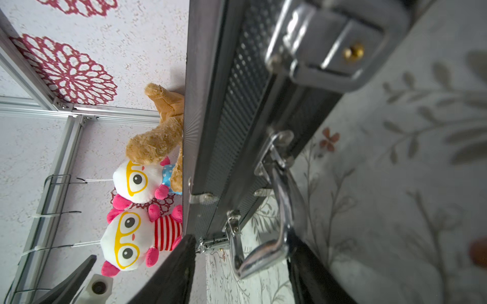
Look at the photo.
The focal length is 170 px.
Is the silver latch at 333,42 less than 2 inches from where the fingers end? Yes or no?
No

